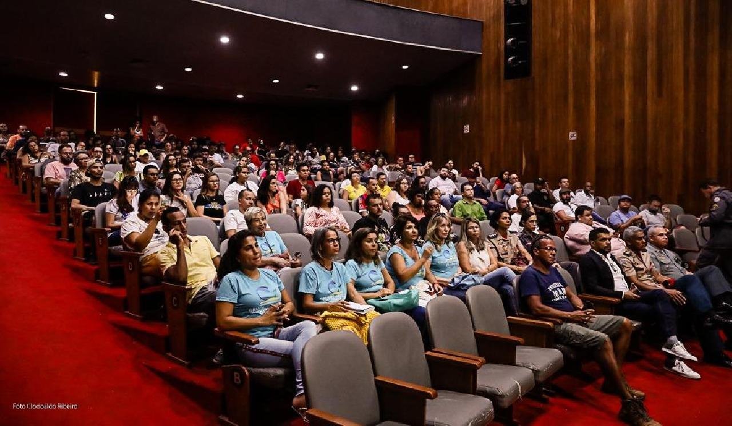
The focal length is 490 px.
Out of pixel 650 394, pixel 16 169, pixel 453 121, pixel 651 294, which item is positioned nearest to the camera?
pixel 650 394

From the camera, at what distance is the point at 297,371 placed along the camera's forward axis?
186 centimetres

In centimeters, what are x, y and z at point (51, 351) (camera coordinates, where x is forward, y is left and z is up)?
(223, 144, -64)

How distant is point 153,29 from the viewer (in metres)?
6.21

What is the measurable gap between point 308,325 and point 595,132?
6.01 metres

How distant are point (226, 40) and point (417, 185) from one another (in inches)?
148

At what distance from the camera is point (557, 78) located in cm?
705

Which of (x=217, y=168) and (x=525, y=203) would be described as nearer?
(x=525, y=203)

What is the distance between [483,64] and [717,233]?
16.6ft

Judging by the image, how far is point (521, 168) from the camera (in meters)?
7.52

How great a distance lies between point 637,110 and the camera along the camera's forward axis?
6320 millimetres

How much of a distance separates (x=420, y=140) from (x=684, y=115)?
470cm

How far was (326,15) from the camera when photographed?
246 inches

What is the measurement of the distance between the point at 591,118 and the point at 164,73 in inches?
282

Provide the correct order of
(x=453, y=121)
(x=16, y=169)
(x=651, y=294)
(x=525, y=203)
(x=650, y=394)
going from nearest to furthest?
(x=650, y=394) < (x=651, y=294) < (x=525, y=203) < (x=16, y=169) < (x=453, y=121)

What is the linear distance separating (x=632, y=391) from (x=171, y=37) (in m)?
6.60

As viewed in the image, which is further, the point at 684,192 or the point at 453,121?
the point at 453,121

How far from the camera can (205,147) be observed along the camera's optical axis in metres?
7.16

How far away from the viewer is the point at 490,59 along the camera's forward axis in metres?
7.73

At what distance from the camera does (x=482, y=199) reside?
5.86 meters

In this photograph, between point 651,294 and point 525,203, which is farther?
point 525,203

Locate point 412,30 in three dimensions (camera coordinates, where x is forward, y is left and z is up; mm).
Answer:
(6938, -656, 2603)

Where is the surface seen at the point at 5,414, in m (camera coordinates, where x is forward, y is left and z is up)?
(1.80, 1.33, -0.75)
